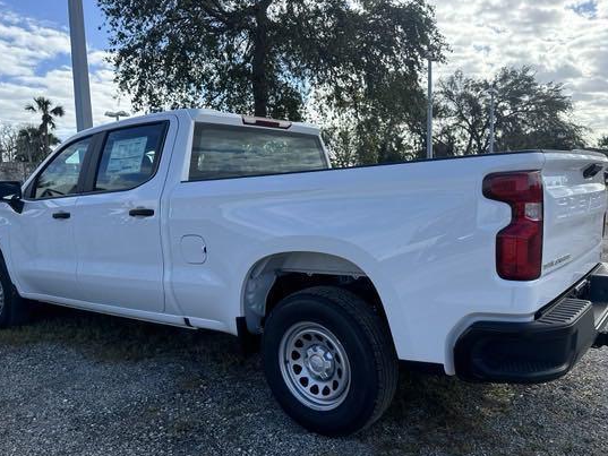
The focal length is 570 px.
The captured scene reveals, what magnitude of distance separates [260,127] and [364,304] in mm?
2147

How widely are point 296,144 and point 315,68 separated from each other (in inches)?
356

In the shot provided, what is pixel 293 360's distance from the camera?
3.37 m

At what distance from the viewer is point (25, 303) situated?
5.70 metres

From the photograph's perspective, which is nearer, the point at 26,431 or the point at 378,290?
the point at 378,290

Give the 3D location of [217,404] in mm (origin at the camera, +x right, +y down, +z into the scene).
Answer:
(-577, 1185, 3755)

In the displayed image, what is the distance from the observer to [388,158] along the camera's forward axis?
1816 centimetres

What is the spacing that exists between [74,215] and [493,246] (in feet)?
11.3

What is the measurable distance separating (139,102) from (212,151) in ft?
35.6

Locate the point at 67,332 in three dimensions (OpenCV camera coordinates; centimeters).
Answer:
(-234, 103, 554)

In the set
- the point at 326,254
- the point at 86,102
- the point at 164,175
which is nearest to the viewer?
the point at 326,254

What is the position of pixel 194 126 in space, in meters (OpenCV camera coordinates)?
(-0.79, -0.73, 4.09)

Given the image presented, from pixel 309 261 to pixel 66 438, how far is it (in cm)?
182

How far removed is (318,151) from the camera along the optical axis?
5313 mm

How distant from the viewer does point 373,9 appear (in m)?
13.7

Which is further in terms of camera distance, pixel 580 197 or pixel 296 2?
pixel 296 2

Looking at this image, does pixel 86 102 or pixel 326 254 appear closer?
pixel 326 254

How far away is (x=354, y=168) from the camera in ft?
9.74

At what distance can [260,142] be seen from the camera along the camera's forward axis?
15.4 feet

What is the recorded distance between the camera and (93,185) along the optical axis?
15.1 ft

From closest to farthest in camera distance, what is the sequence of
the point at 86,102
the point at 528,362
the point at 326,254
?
the point at 528,362 → the point at 326,254 → the point at 86,102

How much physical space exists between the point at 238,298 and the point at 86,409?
4.38ft

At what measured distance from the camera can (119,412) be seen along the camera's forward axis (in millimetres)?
3690
